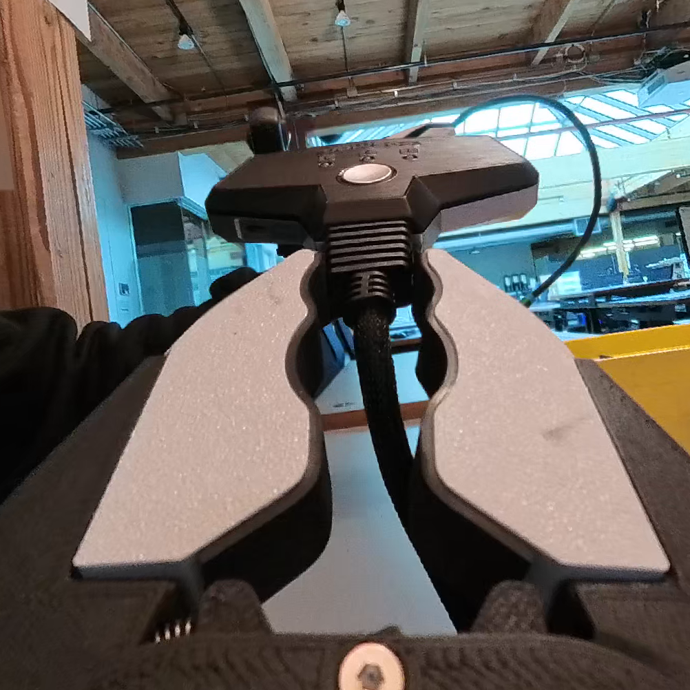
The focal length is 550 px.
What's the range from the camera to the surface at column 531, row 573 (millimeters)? The distance from the camera to the surface at column 531, row 573 is 65 millimeters.
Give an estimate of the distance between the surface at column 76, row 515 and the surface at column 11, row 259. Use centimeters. The vector from the surface at column 76, row 515 to the surface at column 11, row 259 has a length of 88 centimeters.
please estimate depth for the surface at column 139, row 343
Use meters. The estimated depth of the surface at column 139, row 343 from the camera is 0.48 meters.
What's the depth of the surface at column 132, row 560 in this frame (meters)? The distance between the lens and the surface at column 132, row 560 is 0.07 meters.
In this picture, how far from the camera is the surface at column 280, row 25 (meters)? The range from the camera to the surface at column 280, row 25 is 4.48 meters.
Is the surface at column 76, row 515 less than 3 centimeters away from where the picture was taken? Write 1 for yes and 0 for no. 0
